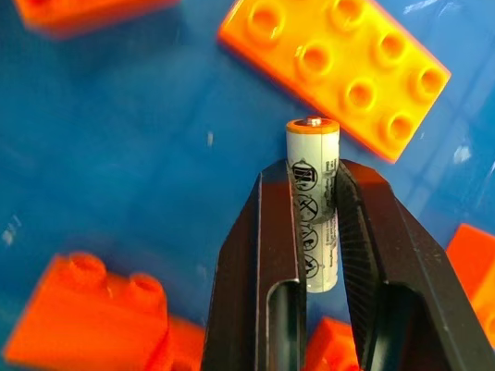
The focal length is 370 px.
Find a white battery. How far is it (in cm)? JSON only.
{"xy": [312, 158], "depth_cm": 9.1}
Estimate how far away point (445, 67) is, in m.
0.122
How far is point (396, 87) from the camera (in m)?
0.104
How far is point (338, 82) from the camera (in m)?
0.098
